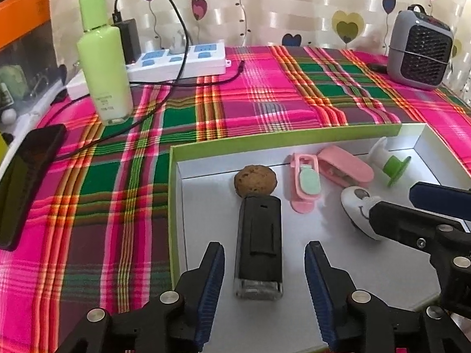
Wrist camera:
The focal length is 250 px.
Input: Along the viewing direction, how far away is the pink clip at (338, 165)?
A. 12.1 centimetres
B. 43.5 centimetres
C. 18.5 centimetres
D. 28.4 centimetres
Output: C. 18.5 centimetres
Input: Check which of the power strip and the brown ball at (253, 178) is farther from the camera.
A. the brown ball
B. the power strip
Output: B. the power strip
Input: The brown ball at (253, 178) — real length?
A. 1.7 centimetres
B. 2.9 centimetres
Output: B. 2.9 centimetres
